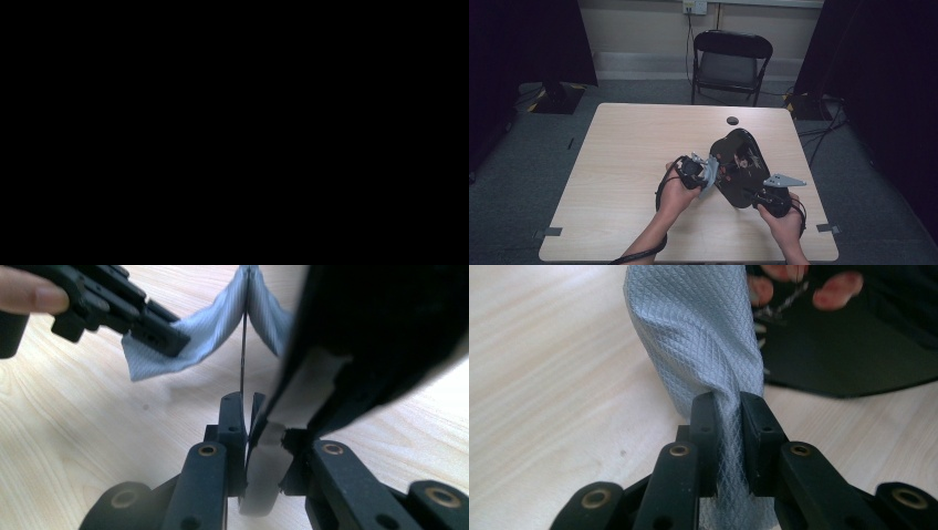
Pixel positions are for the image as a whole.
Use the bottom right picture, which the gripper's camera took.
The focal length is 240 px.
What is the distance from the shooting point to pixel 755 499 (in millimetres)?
87

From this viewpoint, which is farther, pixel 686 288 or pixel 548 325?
pixel 548 325

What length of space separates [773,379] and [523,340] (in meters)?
0.177

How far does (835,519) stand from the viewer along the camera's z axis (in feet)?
0.153

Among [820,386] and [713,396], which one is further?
[820,386]

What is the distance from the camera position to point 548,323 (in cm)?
17.1

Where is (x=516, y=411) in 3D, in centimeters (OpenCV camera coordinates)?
(-11.7, 0.8, 14.9)

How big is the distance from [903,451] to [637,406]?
0.617 feet

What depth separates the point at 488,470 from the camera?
136 mm

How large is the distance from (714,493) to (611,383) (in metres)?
0.112

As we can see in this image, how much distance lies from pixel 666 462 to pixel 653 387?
0.106 metres

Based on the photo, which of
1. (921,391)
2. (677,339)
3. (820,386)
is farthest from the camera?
(921,391)

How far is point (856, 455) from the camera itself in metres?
0.164

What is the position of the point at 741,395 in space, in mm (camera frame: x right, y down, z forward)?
(15, -1, 95)

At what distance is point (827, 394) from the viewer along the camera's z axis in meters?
0.175

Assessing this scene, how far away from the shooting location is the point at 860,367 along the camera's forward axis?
0.473 ft

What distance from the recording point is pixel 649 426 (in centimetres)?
15.5
